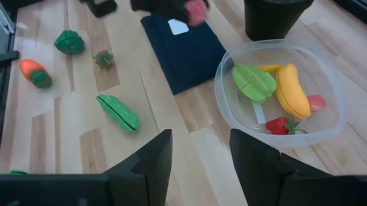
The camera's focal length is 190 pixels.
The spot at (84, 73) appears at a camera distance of 39.0 cm.
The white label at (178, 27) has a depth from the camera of 40.9 cm.
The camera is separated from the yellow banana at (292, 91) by 27.9 cm.
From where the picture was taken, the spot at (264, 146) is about 8.1 cm away.
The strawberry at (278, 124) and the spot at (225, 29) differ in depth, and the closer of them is the strawberry at (278, 124).
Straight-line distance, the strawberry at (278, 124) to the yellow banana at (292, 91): 5.9 cm.
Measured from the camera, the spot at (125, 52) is 40.6 cm away.
